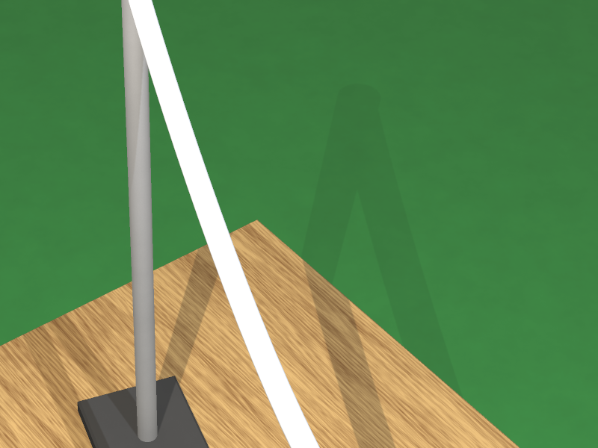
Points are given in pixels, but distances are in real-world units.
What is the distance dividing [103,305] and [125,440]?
0.165 meters

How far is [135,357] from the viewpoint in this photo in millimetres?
1121

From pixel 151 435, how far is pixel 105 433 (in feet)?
0.120

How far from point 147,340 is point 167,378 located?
0.423ft

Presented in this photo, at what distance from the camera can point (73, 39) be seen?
2935mm

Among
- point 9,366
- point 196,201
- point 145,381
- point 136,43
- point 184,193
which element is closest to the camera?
point 196,201

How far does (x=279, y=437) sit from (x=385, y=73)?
1.757 meters

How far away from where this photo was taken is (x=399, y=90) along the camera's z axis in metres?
2.857

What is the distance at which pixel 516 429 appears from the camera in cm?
224.4

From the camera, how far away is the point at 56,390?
1.232 metres

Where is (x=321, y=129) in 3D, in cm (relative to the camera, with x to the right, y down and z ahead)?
(3.9, -16.9, 275.8)

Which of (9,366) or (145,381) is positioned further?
(9,366)

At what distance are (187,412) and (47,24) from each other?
1.887 metres

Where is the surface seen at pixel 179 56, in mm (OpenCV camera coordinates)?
(-225, -317, 2908)

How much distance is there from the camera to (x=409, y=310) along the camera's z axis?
7.944 ft

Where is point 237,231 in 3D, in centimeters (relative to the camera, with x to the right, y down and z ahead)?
(-5.5, 0.7, 138.5)

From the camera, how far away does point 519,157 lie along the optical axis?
8.937ft

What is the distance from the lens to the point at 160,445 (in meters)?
1.175

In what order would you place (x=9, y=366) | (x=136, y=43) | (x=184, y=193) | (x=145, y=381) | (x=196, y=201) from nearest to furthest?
1. (x=196, y=201)
2. (x=136, y=43)
3. (x=145, y=381)
4. (x=9, y=366)
5. (x=184, y=193)

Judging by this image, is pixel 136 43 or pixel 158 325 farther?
pixel 158 325

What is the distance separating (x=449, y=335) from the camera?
2383mm

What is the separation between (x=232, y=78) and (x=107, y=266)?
553 mm

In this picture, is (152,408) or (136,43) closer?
(136,43)
